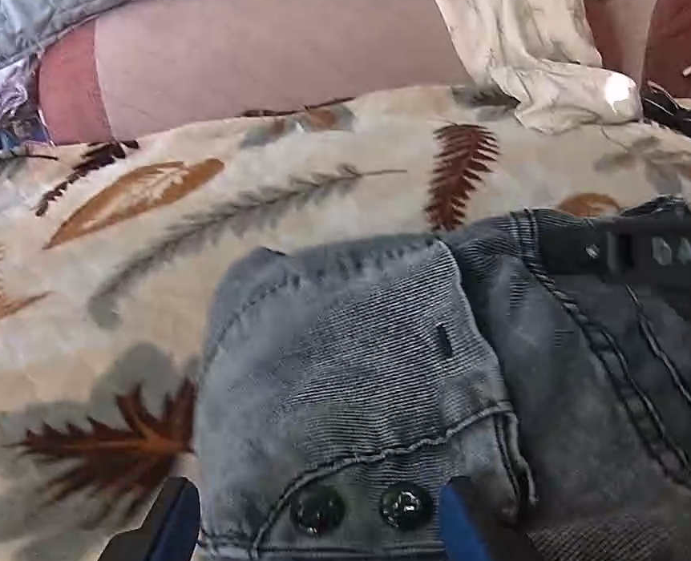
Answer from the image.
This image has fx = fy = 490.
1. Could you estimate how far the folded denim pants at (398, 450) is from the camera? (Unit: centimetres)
about 13 cm
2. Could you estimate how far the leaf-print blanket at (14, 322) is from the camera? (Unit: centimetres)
about 29 cm
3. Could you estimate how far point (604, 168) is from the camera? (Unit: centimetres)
about 41 cm
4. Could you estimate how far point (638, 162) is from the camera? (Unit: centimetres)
about 42 cm
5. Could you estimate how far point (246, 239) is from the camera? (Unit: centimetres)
about 34 cm
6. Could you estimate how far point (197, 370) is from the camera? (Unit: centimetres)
about 24 cm
